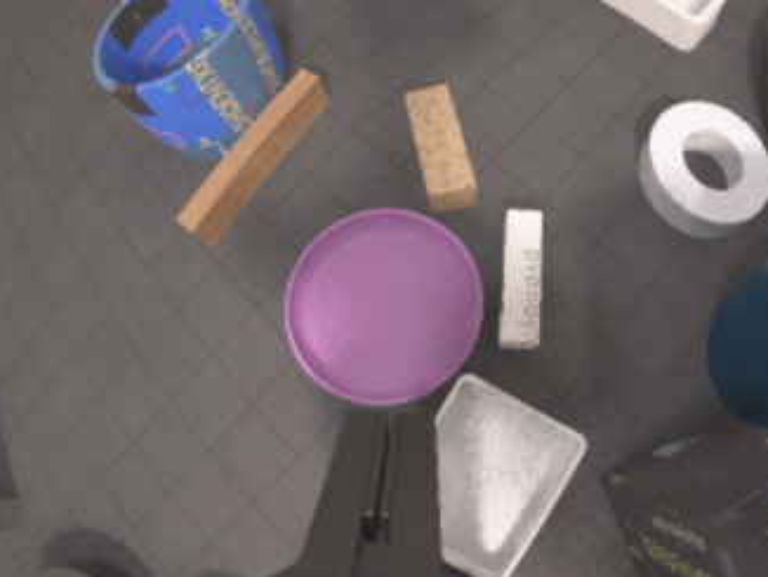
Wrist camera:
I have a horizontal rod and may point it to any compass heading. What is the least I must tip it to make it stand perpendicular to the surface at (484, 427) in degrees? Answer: 90
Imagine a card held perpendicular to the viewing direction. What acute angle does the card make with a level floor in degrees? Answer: 18
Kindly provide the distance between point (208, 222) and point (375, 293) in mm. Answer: 85
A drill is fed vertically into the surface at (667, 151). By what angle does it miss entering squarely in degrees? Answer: 0
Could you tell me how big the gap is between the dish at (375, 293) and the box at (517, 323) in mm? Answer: 8
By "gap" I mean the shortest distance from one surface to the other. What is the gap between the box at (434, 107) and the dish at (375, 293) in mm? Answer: 6
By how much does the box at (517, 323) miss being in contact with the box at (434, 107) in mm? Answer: 16
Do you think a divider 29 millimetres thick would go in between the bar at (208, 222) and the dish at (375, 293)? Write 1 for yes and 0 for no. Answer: 1
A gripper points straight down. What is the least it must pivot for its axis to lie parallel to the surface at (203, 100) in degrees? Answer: 1
